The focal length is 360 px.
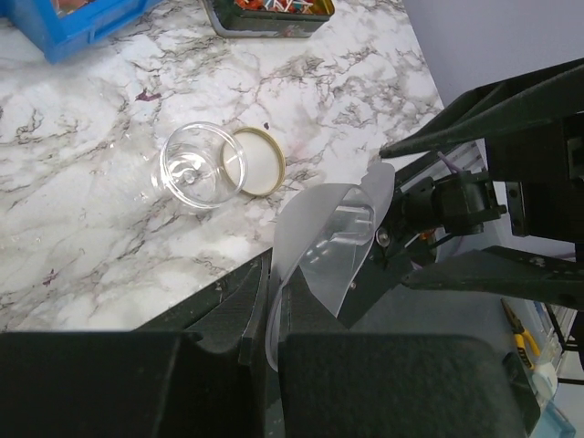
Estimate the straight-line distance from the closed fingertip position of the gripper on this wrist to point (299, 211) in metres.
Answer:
0.033

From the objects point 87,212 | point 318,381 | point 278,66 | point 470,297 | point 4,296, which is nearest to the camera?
point 318,381

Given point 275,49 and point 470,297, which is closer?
point 275,49

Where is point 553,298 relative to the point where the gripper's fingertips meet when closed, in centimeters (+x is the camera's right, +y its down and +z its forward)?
(14.1, 2.0, 3.4)

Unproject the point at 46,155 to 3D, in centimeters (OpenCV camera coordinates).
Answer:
(-22.1, -6.0, 31.4)

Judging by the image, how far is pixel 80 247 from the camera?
31.9 cm

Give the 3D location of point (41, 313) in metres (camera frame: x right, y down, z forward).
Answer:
(-0.211, 0.075, 0.295)

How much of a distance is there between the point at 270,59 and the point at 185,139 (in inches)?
7.07

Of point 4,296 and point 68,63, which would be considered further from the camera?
point 68,63

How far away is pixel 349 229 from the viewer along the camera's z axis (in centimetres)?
20.4

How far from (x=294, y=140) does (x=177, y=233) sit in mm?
206

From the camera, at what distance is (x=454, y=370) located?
0.031 m

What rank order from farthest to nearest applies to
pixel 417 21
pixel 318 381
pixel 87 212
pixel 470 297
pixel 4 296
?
1. pixel 417 21
2. pixel 470 297
3. pixel 87 212
4. pixel 4 296
5. pixel 318 381

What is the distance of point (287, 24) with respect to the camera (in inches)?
18.41

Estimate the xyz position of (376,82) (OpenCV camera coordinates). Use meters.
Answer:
(0.140, -0.243, 0.615)

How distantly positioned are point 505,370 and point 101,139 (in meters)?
0.385

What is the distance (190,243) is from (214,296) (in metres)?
0.064

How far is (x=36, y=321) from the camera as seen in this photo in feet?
0.957

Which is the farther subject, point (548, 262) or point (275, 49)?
point (275, 49)

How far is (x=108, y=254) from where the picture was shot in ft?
1.086

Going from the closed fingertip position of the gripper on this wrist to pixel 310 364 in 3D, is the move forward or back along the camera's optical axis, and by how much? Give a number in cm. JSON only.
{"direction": "back", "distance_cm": 11.7}

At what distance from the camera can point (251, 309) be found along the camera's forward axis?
9.2cm

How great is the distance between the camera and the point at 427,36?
73.5 cm

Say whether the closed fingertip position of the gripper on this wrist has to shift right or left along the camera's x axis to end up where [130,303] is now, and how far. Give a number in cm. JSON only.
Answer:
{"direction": "left", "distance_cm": 14.8}

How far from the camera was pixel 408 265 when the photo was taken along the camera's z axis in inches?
22.83

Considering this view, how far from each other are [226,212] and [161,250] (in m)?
0.085

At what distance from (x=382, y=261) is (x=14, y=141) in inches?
18.23
